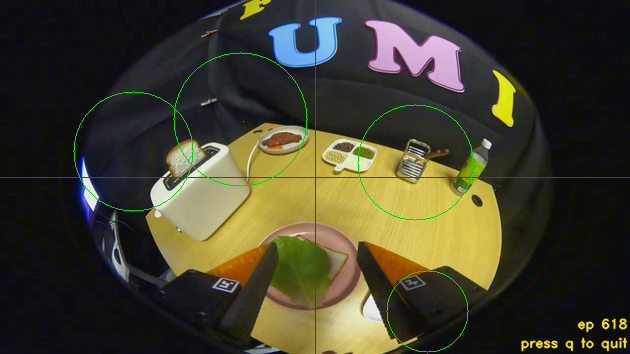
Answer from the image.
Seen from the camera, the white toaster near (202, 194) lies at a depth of 26.7 cm.
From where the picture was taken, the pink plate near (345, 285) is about 23.0 cm away.
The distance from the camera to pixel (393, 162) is 47.5 cm.
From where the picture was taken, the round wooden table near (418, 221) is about 31.6 cm away.
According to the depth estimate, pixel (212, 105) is 73.4 cm from the camera.
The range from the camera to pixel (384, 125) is 54.4 cm.
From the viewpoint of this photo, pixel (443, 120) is 40.2 cm away.
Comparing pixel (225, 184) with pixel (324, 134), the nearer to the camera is pixel (225, 184).
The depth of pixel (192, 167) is 26.2 cm.
